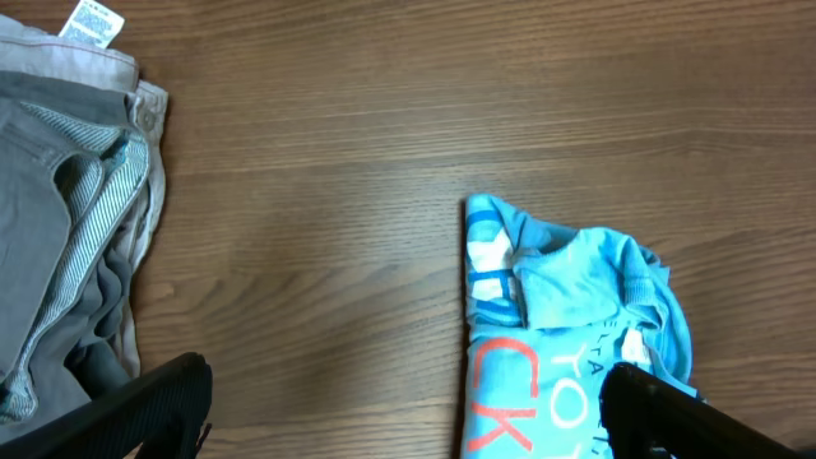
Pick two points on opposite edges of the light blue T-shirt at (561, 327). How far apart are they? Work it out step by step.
Actual size ~ 17.9 cm
Edges: (470, 326), (687, 330)
Size in pixels = sqrt((687 - 470)**2 + (330 - 326)**2) = 217 px
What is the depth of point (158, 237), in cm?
34.3
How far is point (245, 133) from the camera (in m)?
0.35
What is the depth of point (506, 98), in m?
0.38
